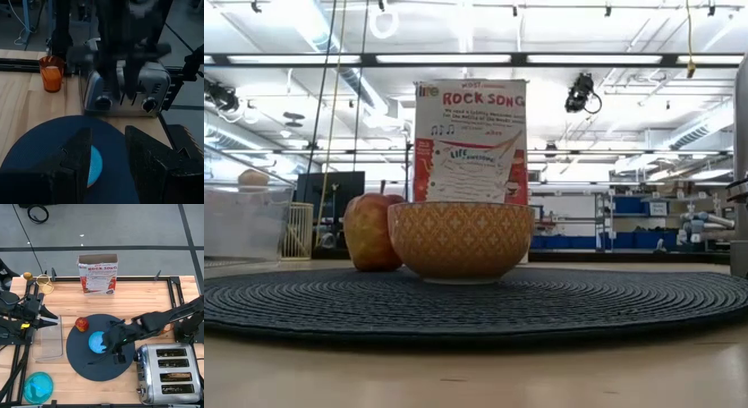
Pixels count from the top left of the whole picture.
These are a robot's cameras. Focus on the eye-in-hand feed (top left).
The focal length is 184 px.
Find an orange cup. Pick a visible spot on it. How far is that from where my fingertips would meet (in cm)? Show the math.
Where the fingertips would meet: pixel (111, 135), depth ≈ 11.0 cm
Orange cup: pixel (51, 73), depth ≈ 64.4 cm
Ahead = object depth - fingertip depth = 64.4 - 11.0 = 53.4 cm
Right of the fingertips ≈ -16.3 cm
Down from the fingertips ≈ -12.4 cm
Straight-line distance = √(ahead² + right² + down²) = √(53.4² + (-16.3)² + (-12.4)²) = 57.2 cm
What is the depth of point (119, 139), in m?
0.571
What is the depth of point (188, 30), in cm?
404.3
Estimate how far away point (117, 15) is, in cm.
29.7
